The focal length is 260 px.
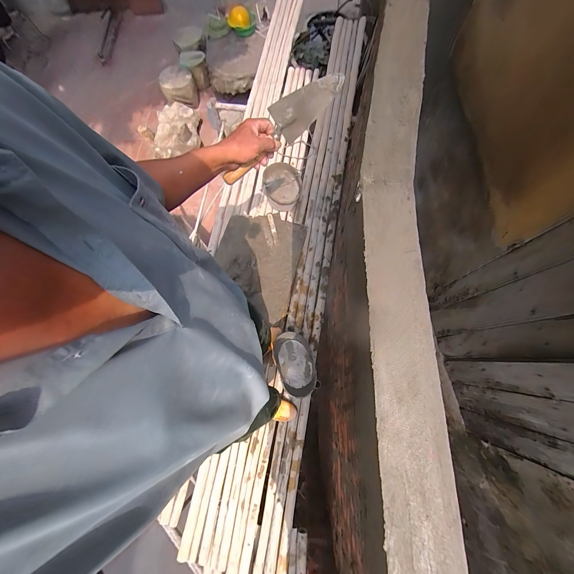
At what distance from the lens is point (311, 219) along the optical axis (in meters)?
1.633

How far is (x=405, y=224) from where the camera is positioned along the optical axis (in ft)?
1.715

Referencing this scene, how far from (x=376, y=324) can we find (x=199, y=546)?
4.981 feet

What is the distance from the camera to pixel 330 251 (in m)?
1.575

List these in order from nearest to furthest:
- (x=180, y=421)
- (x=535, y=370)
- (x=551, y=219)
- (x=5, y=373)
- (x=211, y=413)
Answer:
(x=5, y=373)
(x=180, y=421)
(x=211, y=413)
(x=551, y=219)
(x=535, y=370)

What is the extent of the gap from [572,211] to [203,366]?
114.0cm

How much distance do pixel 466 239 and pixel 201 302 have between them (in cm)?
141.2

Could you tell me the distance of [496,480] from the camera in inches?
52.22

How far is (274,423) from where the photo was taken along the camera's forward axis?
1318 mm

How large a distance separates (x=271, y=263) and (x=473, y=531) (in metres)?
2.036

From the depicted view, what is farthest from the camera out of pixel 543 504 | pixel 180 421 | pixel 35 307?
pixel 543 504

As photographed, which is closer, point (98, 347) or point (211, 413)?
point (98, 347)

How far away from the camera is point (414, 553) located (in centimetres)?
37.9

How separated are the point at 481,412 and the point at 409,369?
1303 mm

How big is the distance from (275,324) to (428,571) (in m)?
1.102

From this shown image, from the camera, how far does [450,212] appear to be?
143.2 cm

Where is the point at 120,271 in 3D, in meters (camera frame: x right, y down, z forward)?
(-0.125, -0.011, 0.194)

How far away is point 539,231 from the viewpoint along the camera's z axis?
90.6 cm

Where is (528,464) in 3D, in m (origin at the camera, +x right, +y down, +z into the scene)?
(1.022, 0.750, 1.093)

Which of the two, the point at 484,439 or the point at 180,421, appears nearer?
the point at 180,421

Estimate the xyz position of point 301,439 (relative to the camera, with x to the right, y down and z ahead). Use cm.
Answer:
(7.2, 75.2, 127.9)

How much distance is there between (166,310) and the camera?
8.97 inches

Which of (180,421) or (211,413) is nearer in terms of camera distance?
(180,421)
